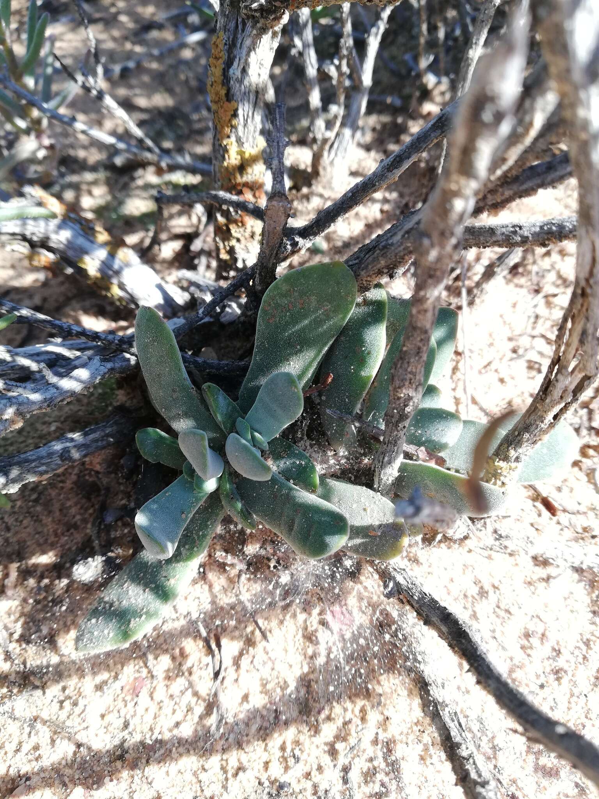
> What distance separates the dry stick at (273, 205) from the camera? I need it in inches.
10.6 in
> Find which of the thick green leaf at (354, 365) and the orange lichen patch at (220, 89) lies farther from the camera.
The orange lichen patch
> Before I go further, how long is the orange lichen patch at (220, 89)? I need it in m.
0.063 m
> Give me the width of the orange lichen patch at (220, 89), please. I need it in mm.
11 mm
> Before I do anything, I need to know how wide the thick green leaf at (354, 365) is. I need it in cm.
2.7 cm
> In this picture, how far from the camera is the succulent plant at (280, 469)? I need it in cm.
29.0 cm
